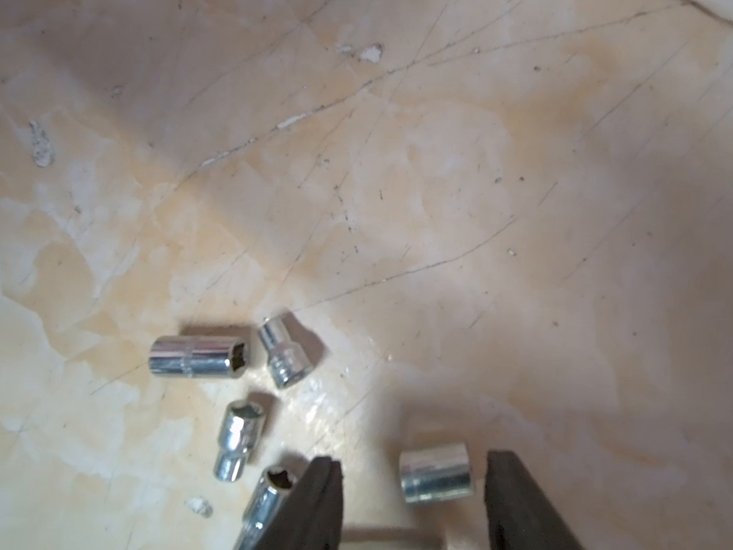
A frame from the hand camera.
**What lateral correction lines the TCP up with the socket seen at 436,473?**
Roughly 0.7 cm to the right for the socket seen at 436,473.

**the depth at the socket seen at 436,473?**
It's 10.8 cm away.

